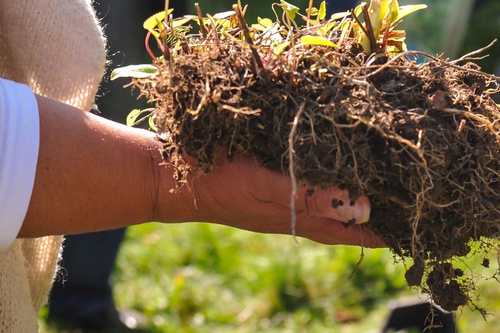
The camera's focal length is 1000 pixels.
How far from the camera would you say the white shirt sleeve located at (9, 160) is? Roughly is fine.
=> 25 inches.
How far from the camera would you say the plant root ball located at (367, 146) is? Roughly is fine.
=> 28 inches.
